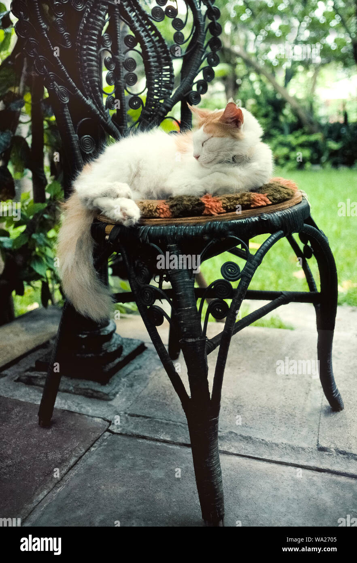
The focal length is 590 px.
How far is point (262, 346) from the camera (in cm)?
154.2
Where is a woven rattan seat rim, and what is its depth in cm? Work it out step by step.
Position in the image: (214, 217)
Endpoints: (98, 219), (302, 199)
Apparent size = √((302 - 98)² + (219 - 199)²) = 205 px
True size ≈ 34.2 cm
Depth = focal length · true size / apparent size = 590 · 34.2 / 205 = 98.4 cm
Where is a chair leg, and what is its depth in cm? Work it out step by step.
Position in the image: (325, 313)
Endpoints: (319, 230), (332, 409)
Apparent size = √((332 - 319)² + (409 - 230)²) = 179 px
True size ≈ 36.1 cm
Depth = focal length · true size / apparent size = 590 · 36.1 / 179 = 119.0 cm
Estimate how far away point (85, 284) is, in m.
1.081
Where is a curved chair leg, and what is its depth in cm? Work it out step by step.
Position in the image: (198, 384)
Endpoints: (168, 246), (220, 525)
Apparent size = √((220 - 168)² + (525 - 246)²) = 284 px
True size ≈ 46.2 cm
Depth = focal length · true size / apparent size = 590 · 46.2 / 284 = 96.0 cm
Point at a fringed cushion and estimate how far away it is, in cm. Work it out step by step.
Position in the image: (218, 202)
Endpoints: (141, 212), (296, 190)
Apparent size = √((296 - 141)² + (212 - 190)²) = 157 px
True size ≈ 26.3 cm
Depth = focal length · true size / apparent size = 590 · 26.3 / 157 = 98.8 cm
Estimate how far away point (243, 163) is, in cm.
108.6
